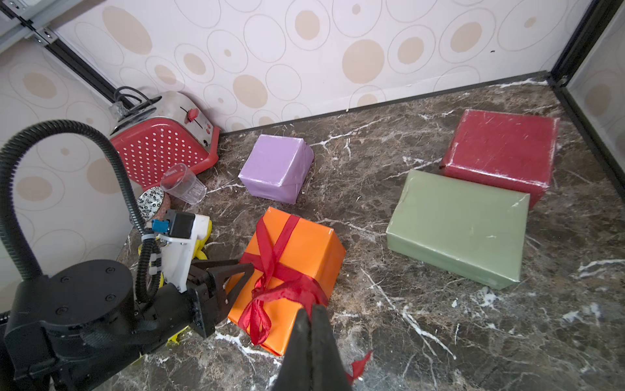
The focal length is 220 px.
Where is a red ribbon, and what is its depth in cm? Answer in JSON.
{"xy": [300, 288], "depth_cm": 31.4}
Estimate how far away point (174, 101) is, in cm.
62.4
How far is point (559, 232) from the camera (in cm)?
33.9
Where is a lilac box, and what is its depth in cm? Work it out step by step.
Location: (274, 170)
Endpoints: (249, 155), (304, 178)
Apparent size = sqrt((304 - 249)^2 + (178 - 155)^2) = 60 px
True size: about 14.6 cm
Depth = focal length * true size / apparent size = 220 * 14.6 / 60 = 53.5 cm
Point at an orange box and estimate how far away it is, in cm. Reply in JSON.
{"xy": [313, 254], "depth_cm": 33.5}
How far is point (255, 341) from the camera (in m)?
0.294
